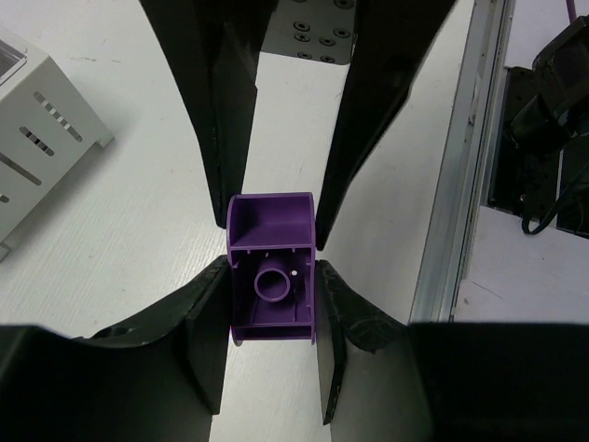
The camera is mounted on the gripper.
[request] For this image, determine the depth of the purple brick at [272, 268]. Give it in cm. Reply in plain English.
[reply] Approximately 13.6 centimeters.
[request] What depth does the camera see point [110, 224] at (cm)? Reply in plain English.
[reply] About 40.1 centimeters.
[request] depth of point [195, 90]
Give it in cm. Reply in plain English.
[reply] Depth: 11.6 centimeters.
[request] point [471, 43] or point [34, 152] nearer to camera
Reply in plain English.
[reply] I'd say point [34, 152].
